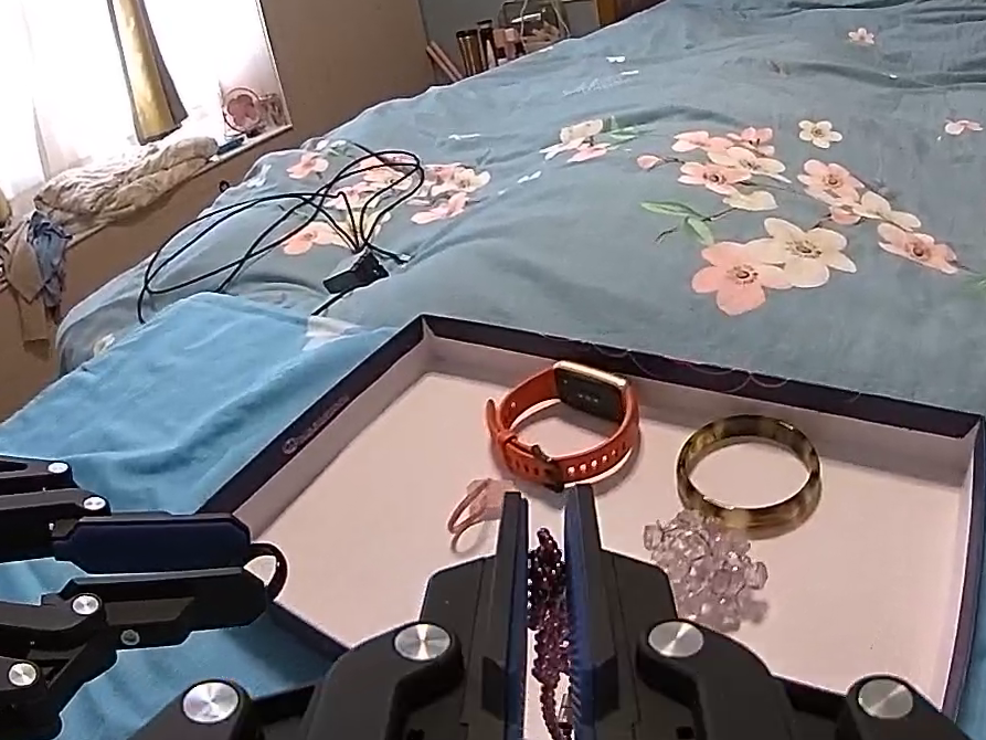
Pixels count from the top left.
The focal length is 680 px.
What's the grasp width for the orange watch at (601, 395)? Round it. -> 7 centimetres
Now find how far the orange watch at (601, 395) is from the blue bedspread at (908, 190). Round it. -> 59 centimetres
